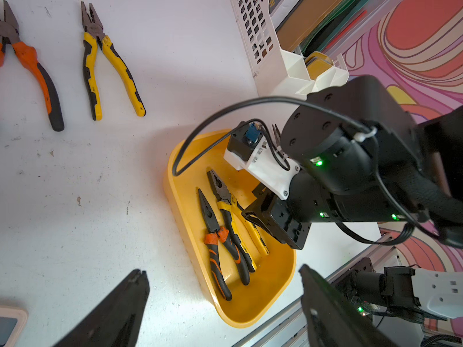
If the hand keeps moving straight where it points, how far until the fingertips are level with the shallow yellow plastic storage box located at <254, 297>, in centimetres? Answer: 11.5 centimetres.
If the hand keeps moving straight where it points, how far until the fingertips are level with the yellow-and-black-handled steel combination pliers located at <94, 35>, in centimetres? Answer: 27.8 centimetres.
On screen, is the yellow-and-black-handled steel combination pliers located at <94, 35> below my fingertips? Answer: No.
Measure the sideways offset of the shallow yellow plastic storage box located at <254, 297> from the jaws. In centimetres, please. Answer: Right 5.0 centimetres.
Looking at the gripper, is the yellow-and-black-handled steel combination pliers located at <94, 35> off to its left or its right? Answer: Left.
